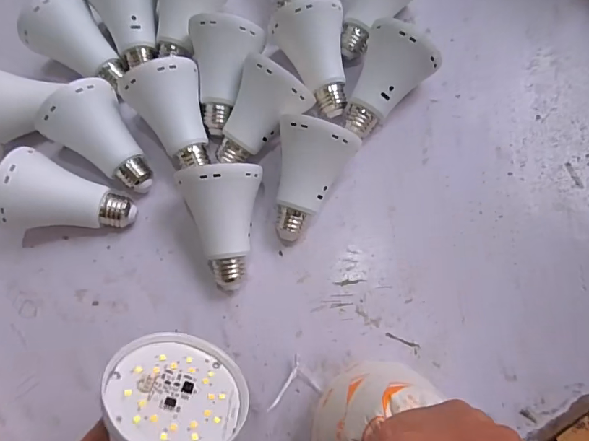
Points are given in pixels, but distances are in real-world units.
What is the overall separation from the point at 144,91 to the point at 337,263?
201mm

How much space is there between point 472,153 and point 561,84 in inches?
4.20

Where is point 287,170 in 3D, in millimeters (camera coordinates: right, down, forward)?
(-4, -38, 318)

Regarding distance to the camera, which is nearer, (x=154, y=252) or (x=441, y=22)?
(x=154, y=252)

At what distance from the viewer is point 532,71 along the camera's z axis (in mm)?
355

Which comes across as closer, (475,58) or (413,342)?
(413,342)

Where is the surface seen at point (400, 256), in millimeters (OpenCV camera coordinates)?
(84, 28, 324)

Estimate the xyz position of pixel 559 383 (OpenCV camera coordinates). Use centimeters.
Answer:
(18.9, 11.6, 28.7)

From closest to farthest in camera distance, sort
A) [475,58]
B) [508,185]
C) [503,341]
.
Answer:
[503,341]
[508,185]
[475,58]

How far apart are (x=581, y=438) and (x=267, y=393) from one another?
95.6cm

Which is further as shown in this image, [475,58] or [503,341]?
[475,58]

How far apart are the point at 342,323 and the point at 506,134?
0.690 ft

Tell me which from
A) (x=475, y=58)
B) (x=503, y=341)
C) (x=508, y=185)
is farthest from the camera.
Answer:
(x=475, y=58)

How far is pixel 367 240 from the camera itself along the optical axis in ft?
1.084

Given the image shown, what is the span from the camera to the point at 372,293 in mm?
319

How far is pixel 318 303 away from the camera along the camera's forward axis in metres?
0.321

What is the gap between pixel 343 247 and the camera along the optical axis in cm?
33.1

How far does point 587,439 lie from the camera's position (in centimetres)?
89.7

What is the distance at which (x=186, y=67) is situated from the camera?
0.340 meters

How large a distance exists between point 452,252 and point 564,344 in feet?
0.333

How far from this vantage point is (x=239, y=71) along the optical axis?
34.1 centimetres

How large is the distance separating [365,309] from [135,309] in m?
0.179

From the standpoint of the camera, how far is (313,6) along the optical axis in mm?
325
